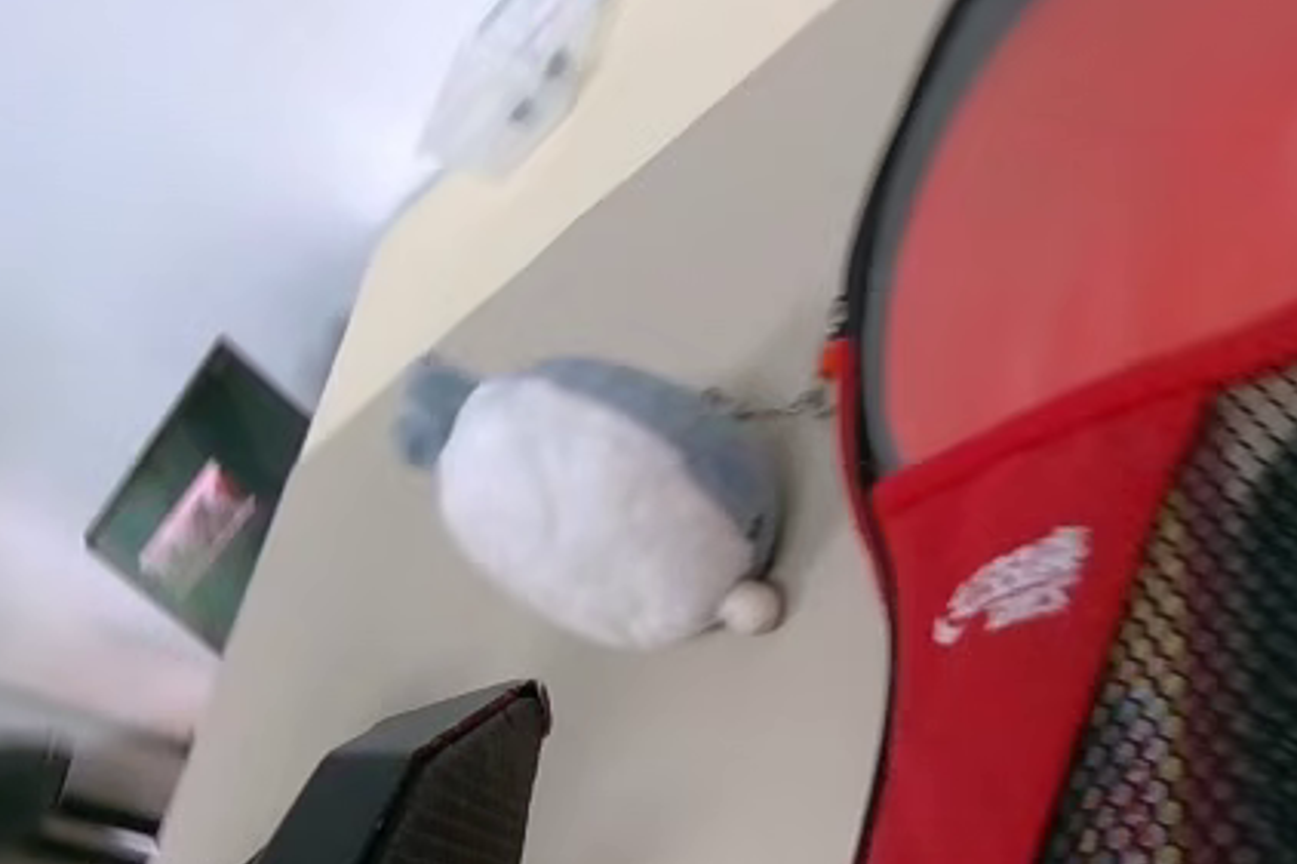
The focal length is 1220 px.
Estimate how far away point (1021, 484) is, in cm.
22.4
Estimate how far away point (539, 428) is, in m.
0.284
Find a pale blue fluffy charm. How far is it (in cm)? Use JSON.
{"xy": [610, 496], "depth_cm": 28.2}
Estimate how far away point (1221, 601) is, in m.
0.180
